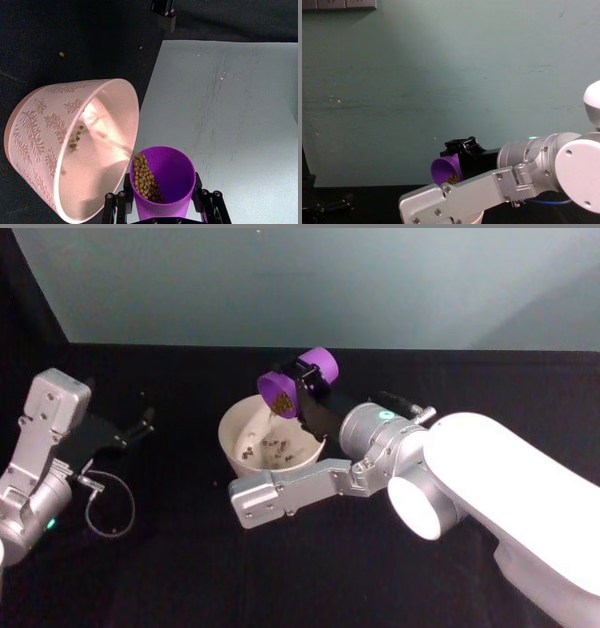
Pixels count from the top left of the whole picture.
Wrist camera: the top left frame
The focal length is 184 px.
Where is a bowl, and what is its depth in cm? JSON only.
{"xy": [38, 124], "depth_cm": 13.3}
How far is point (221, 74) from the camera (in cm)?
73.8
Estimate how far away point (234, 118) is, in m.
0.684
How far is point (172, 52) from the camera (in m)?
0.818
